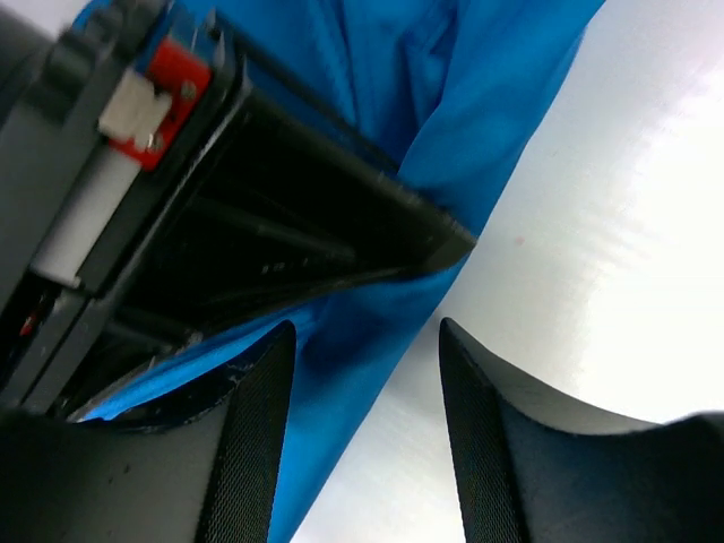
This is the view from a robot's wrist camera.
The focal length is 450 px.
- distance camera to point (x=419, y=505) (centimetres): 17.2
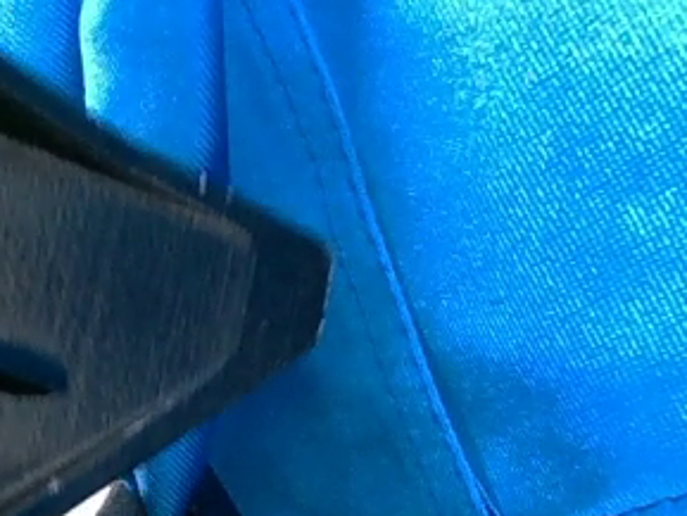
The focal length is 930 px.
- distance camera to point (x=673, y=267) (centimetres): 11.0
